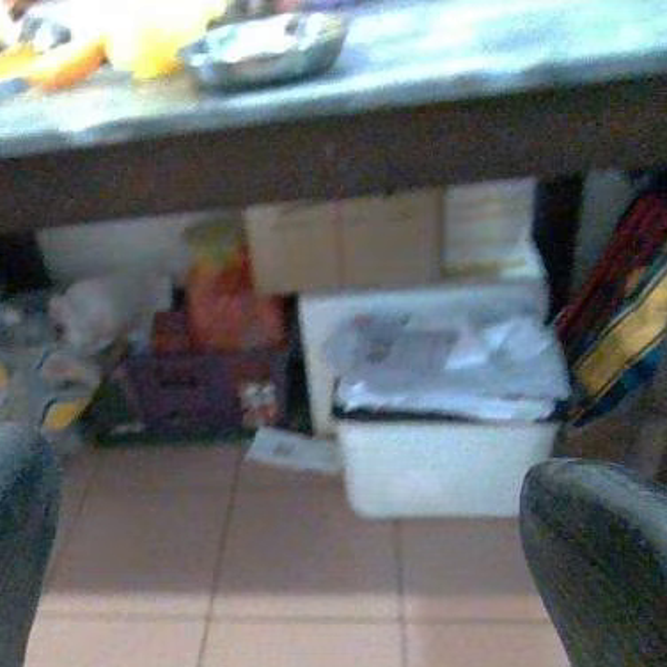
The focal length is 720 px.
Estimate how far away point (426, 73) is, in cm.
53.1
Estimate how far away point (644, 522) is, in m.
0.08
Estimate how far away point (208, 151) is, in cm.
59.7
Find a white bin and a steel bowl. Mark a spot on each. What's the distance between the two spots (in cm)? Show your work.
White bin: pixel (408, 469), depth: about 100.8 cm
Steel bowl: pixel (279, 48), depth: about 55.2 cm
Difference across the image: about 40.6 cm
Depth difference = 100.8 - 55.2 = 45.6 cm
Total distance = sqrt(difference across the image^2 + depth difference^2) = sqrt(40.6^2 + 45.6^2) = 61.1 cm
